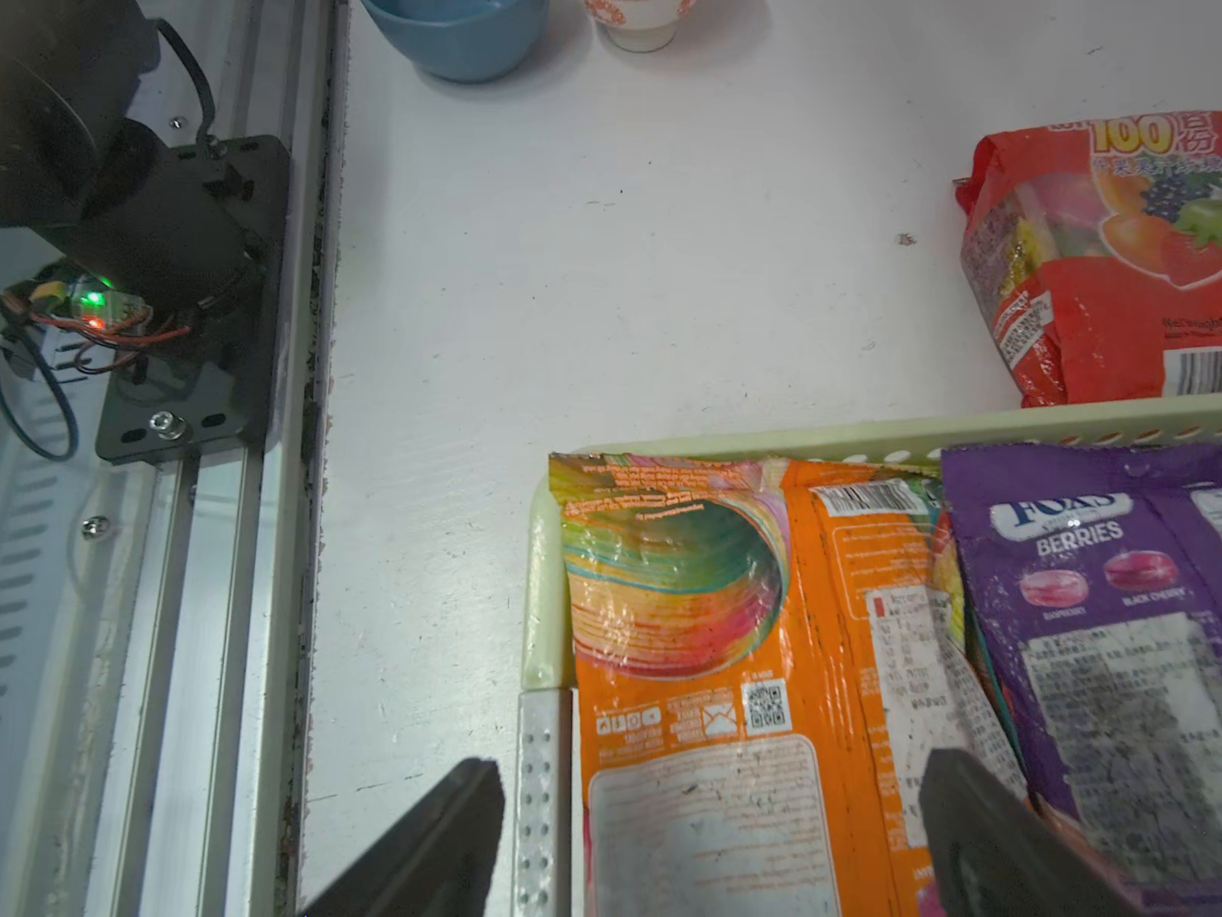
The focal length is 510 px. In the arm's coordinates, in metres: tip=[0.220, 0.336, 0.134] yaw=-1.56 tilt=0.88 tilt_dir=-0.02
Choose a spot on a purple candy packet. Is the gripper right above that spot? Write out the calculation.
Purple candy packet: at (1178, 634)
Where the gripper would land: (675, 752)
Error right in the picture ≈ 0.138 m
Error up in the picture ≈ 0.028 m
Picture right, in the arm's axes = (cos(yaw), sin(yaw)) = (cos(-1.56), sin(-1.56)) = (0.011, -1.000)
Picture up, in the arm's axes = (-sin(yaw), cos(yaw)) = (1.000, 0.011)
Move = error right × picture right + error up × picture up = 0.138 × (0.011, -1.000) + 0.028 × (1.000, 0.011) = (0.030, -0.138) m
Goal = tip + move = (0.220, 0.336) + (0.030, -0.138) = (0.250, 0.198) m
Length of the move = √(0.030² + (-0.138)²) = 0.141 m
Lined up (within 0.02 m)? 0.141 ≥ 0.02, so no
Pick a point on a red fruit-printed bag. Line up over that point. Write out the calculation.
Red fruit-printed bag: at (1168, 262)
Where the gripper would land: (675, 752)
Error right in the picture ≈ 0.211 m
Error up in the picture ≈ 0.175 m
Picture right, in the arm's axes = (cos(yaw), sin(yaw)) = (cos(-1.56), sin(-1.56)) = (0.011, -1.000)
Picture up, in the arm's axes = (-sin(yaw), cos(yaw)) = (1.000, 0.011)
Move = error right × picture right + error up × picture up = 0.211 × (0.011, -1.000) + 0.175 × (1.000, 0.011) = (0.177, -0.209) m
Goal = tip + move = (0.220, 0.336) + (0.177, -0.209) = (0.397, 0.127) m
Length of the move = √(0.177² + (-0.209)²) = 0.274 m
Lined up already (within 0.02 m)? 0.274 ≥ 0.02, so no
